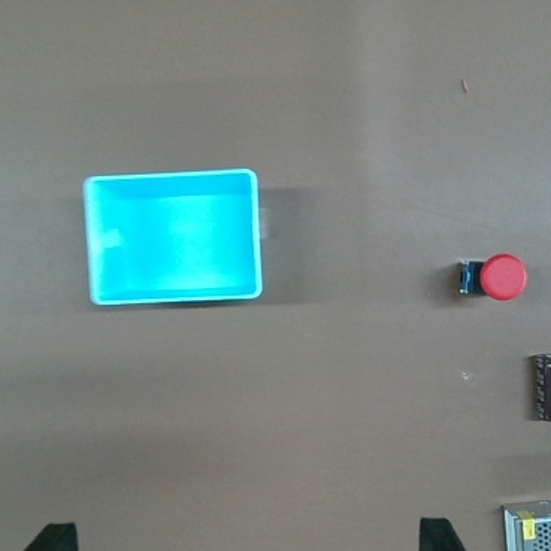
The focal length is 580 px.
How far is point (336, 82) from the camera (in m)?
0.55
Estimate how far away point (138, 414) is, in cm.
57.0
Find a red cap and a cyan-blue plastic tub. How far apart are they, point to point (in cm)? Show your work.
Red cap: at (503, 278), depth: about 47.7 cm
Cyan-blue plastic tub: at (175, 235), depth: about 55.6 cm
Gap in the image plane: about 29.0 cm
Depth gap = 55.6 - 47.7 = 7.9 cm
Straight-line distance = sqrt(gap in the image plane^2 + depth gap^2) = sqrt(29.0^2 + 7.9^2) = 30.1 cm
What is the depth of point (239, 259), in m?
0.56
